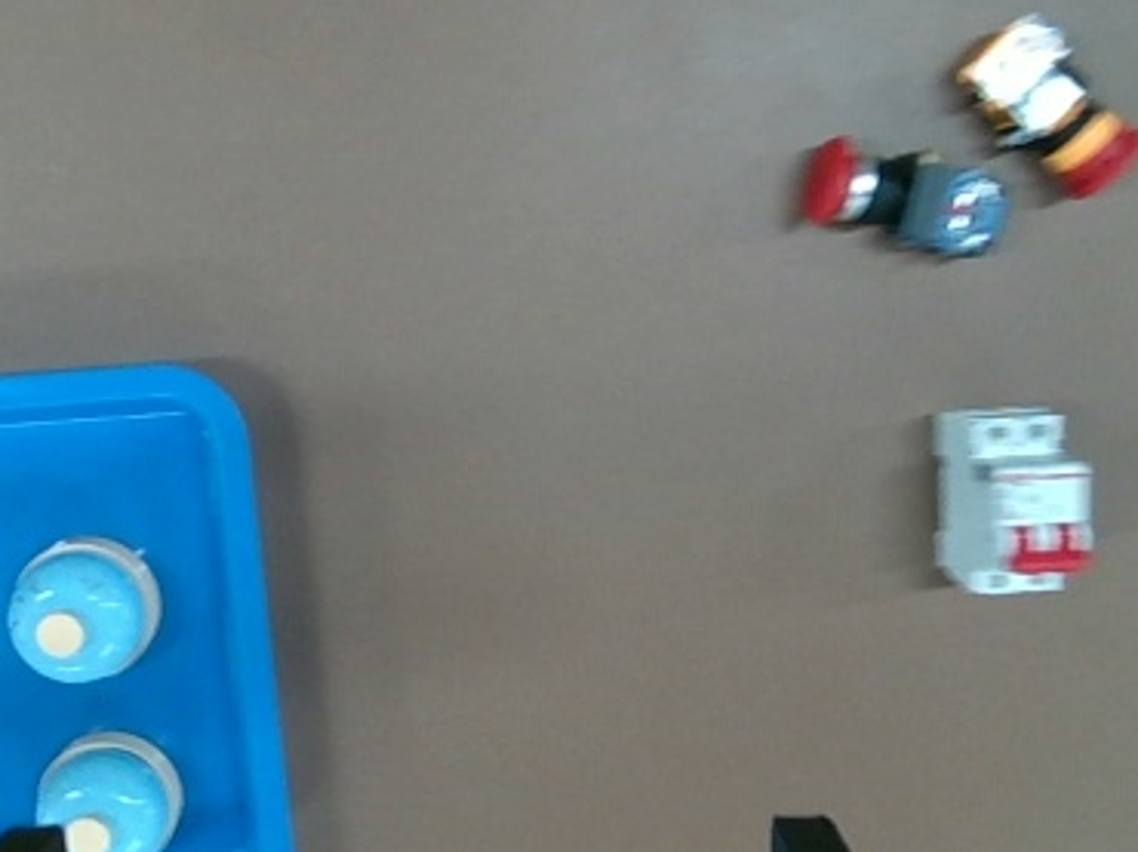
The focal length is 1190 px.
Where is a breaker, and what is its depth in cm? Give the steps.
Position in the image: (1016, 499)
Opposite edges: (1014, 410), (1014, 592)
Span in pixels = 592 - 410 = 182 px
Actual span ≈ 7.6 cm
Depth = focal length × actual span / span in pixels = 1190 × 7.6 / 182 = 49.7 cm
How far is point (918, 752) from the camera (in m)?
0.563
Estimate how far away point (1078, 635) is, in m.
0.555
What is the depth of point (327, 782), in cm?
56.5
